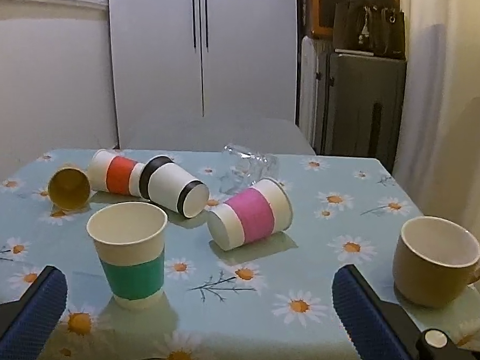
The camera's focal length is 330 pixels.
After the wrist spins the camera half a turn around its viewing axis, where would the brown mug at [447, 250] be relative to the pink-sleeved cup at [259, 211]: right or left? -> left
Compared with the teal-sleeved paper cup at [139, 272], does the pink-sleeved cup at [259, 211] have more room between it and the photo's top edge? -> no
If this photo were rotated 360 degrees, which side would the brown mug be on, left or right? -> right
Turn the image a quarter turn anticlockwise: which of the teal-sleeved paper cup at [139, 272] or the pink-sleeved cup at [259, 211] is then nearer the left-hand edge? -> the pink-sleeved cup
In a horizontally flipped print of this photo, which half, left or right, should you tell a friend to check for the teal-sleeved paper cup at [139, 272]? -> right
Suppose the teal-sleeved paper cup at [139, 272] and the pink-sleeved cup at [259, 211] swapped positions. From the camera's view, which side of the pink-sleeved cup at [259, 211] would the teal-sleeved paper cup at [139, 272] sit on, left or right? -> right
